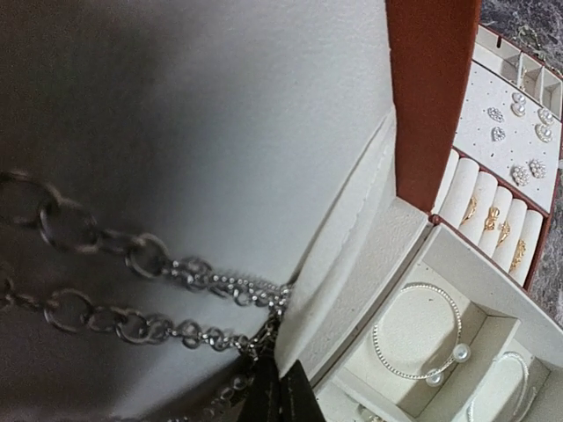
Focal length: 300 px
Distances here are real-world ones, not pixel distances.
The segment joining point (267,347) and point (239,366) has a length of 10 millimeters.
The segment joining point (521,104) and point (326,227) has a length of 215 millimeters.
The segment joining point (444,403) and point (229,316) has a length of 143 millimeters.
